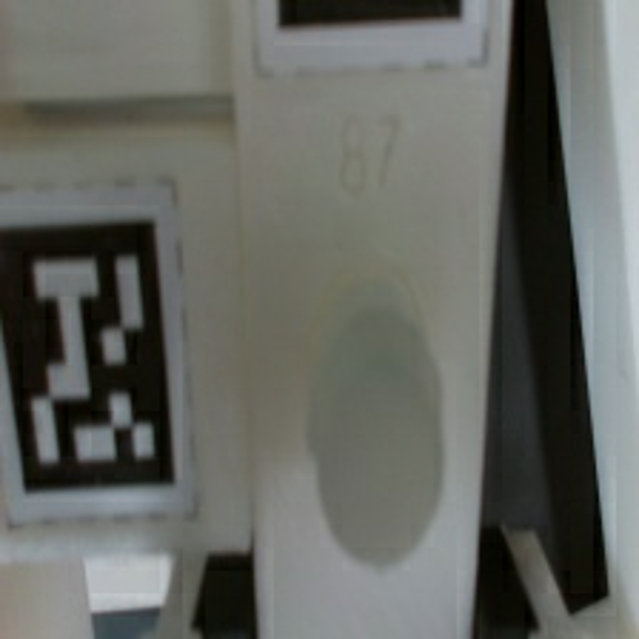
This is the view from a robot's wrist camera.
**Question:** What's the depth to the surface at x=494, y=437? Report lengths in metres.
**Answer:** 0.17

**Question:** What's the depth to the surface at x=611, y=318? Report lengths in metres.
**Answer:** 0.14

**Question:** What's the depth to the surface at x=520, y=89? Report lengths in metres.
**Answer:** 0.15

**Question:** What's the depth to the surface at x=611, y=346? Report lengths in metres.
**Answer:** 0.14

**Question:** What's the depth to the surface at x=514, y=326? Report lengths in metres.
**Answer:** 0.16

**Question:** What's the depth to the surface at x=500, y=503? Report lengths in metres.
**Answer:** 0.17

